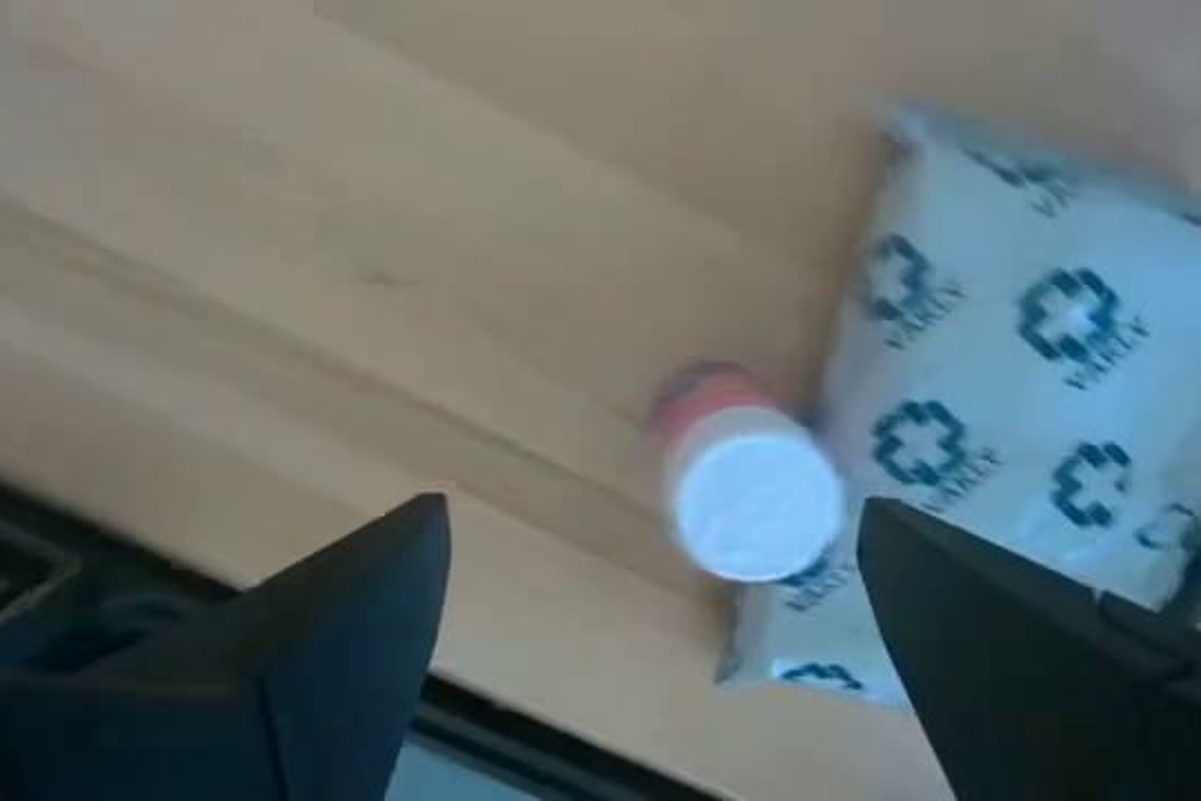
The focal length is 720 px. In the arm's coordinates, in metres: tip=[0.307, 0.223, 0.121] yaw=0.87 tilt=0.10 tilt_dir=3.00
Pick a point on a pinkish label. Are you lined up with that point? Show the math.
Pinkish label: at (750, 495)
Spot straight below the gripper: (653, 358)
Offset right in the image: about 0.019 m
Offset up in the image: about -0.012 m
Image right, in the arm's axes = (cos(yaw), sin(yaw)) = (cos(0.87), sin(0.87)) = (0.645, 0.764)
Image up, in the arm's axes = (-sin(yaw), cos(yaw)) = (-0.764, 0.645)
Move = offset right * image right + offset up * image up = 0.019 * (0.645, 0.764) + (-0.012) * (-0.764, 0.645) = (0.021, 0.007) m
Target = tip + move = (0.307, 0.223) + (0.021, 0.007) = (0.328, 0.230) m
Length of the move = sqrt(0.021^2 + 0.007^2) = 0.022 m
Lined up (within 0.02 m)? 0.022 >= 0.02, so no
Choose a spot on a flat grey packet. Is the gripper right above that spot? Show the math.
Flat grey packet: at (1044, 381)
Spot straight below the gripper: (653, 358)
Offset right in the image: about 0.091 m
Offset up in the image: about 0.007 m (measured in the arm's xy plane; from this camera angle, the point appears below the landing spot)
Image right, in the arm's axes = (cos(yaw), sin(yaw)) = (cos(0.87), sin(0.87)) = (0.645, 0.764)
Image up, in the arm's axes = (-sin(yaw), cos(yaw)) = (-0.764, 0.645)
Move = offset right * image right + offset up * image up = 0.091 * (0.645, 0.764) + 0.007 * (-0.764, 0.645) = (0.053, 0.074) m
Target = tip + move = (0.307, 0.223) + (0.053, 0.074) = (0.360, 0.297) m
Length of the move = sqrt(0.053^2 + 0.074^2) = 0.091 m
Lined up (within 0.02 m)? 0.091 >= 0.02, so no
